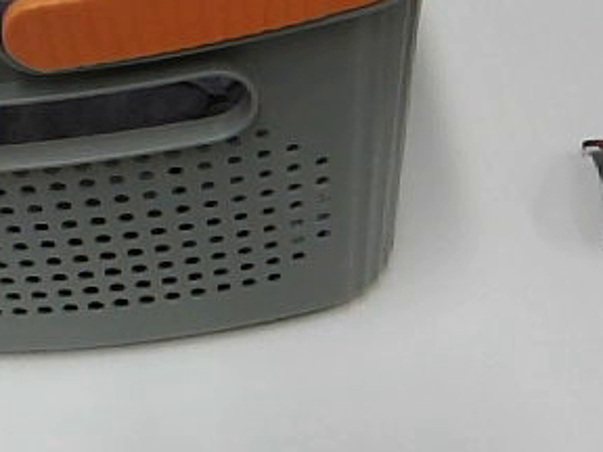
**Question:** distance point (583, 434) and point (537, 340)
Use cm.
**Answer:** 4.5

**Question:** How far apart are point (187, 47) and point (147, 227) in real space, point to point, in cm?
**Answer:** 9.1

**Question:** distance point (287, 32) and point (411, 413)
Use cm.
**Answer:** 17.5

